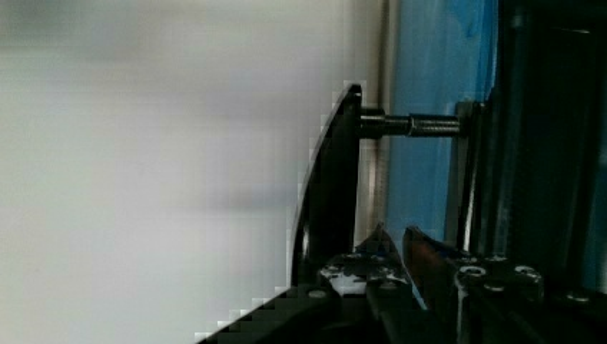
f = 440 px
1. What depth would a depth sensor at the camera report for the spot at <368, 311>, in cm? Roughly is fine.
10 cm.
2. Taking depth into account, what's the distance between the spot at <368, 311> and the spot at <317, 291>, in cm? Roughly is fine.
2 cm.
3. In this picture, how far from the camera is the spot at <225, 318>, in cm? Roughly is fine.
41 cm.
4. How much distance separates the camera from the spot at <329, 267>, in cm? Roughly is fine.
13 cm.
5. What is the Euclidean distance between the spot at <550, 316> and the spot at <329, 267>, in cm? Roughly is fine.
6 cm.
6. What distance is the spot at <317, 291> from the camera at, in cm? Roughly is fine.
12 cm.
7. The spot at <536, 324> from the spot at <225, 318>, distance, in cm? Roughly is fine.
36 cm.
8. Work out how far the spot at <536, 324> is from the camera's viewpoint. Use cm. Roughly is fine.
9 cm.
